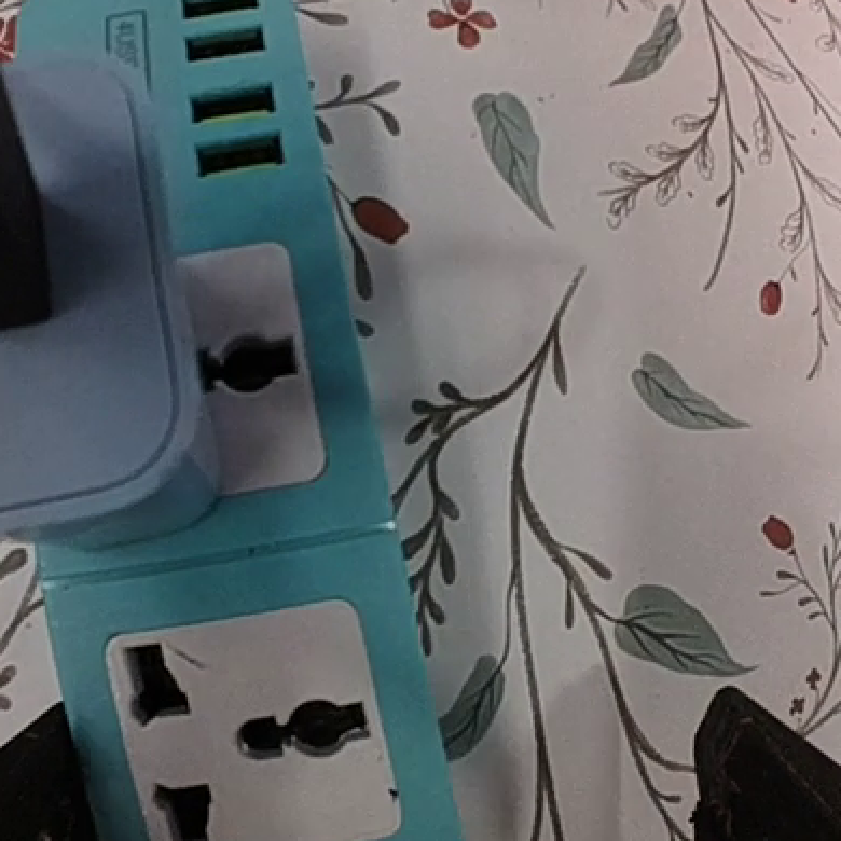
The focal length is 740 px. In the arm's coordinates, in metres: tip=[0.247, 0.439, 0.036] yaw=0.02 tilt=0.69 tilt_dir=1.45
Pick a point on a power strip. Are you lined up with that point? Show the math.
Power strip: pixel (246, 697)
Where the gripper would land if lowered straight down: (395, 743)
Offset right in the picture ≈ -0.020 m
Offset up in the picture ≈ 0.009 m
Picture right, in the arm's axes = (cos(yaw), sin(yaw)) = (cos(0.02), sin(0.02)) = (1.000, 0.020)
Picture up, in the arm's axes = (-sin(yaw), cos(yaw)) = (-0.020, 1.000)
Move = offset right × picture right + offset up × picture up = -0.020 × (1.000, 0.020) + 0.009 × (-0.020, 1.000) = (-0.020, 0.009) m
Target = tip + move = (0.247, 0.439) + (-0.020, 0.009) = (0.227, 0.448) m
Length of the move = √((-0.020)² + 0.009²) = 0.022 m
Lined up (within 0.02 m)? 0.022 ≥ 0.02, so no
